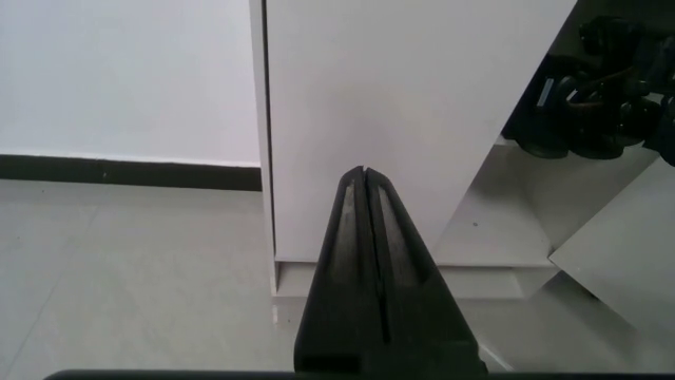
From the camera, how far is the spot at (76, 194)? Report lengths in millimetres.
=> approximately 767 millimetres
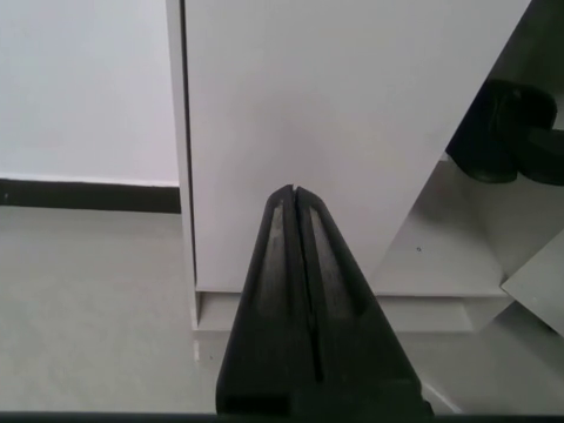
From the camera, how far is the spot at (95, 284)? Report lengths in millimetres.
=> approximately 686 millimetres
